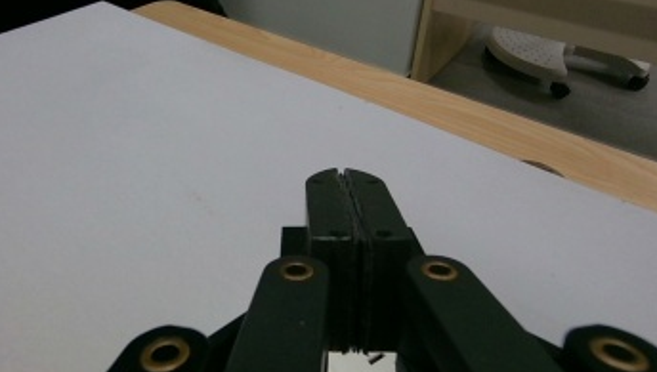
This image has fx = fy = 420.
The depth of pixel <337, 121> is 34.3 cm.
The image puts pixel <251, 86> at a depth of 37.9 cm.
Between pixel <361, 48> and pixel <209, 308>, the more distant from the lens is pixel <361, 48>.
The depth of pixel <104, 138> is 31.2 cm.
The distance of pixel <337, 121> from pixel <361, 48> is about 126.8 cm.
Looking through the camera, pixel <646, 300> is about 23.3 cm away.
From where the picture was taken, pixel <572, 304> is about 22.8 cm away.
